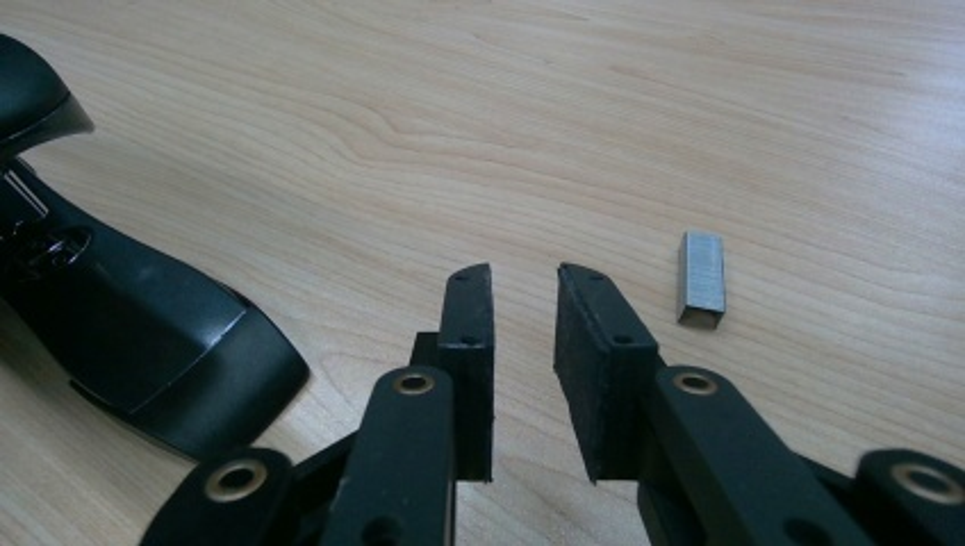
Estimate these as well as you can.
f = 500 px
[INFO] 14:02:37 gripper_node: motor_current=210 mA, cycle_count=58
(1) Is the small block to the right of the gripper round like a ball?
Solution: No, it's a rectangular block.
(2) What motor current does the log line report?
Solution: 210 mA.
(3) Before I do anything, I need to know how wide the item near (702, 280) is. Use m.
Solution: 0.014 metres
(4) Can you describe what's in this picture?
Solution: A two-fingered gripper is open above a wood-grain surface, with a small rectangular metallic-looking object on the right and a curved, glossy dark object on the left.
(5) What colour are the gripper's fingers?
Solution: Black.
